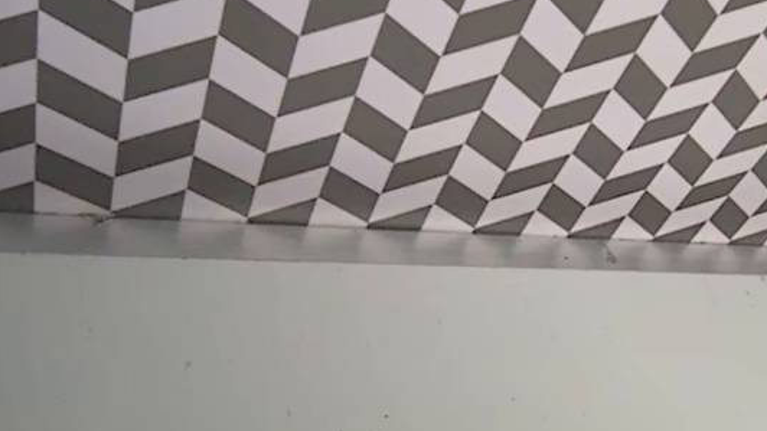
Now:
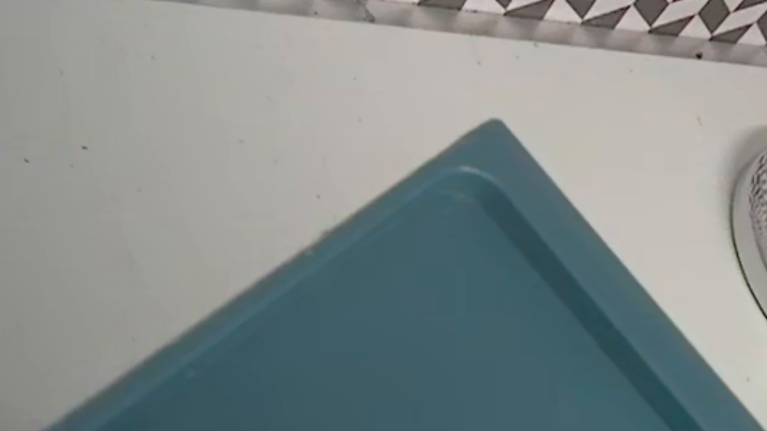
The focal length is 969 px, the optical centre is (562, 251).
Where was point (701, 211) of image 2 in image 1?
out of view
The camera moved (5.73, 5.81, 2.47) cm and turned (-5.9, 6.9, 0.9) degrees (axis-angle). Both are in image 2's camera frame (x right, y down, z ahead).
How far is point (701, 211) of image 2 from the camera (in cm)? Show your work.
Same point in image 1: out of view, so can't triangulate
Depth ≈ 51.5 cm
